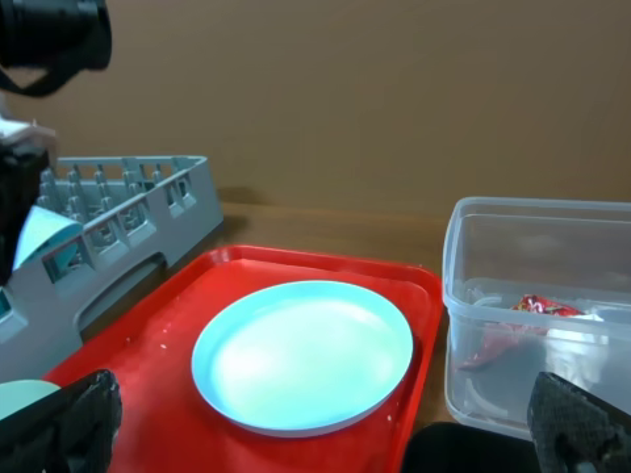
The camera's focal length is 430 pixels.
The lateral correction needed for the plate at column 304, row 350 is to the left.
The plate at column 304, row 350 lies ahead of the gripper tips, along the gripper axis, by 9.0 inches.
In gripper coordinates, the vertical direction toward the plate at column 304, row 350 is down.
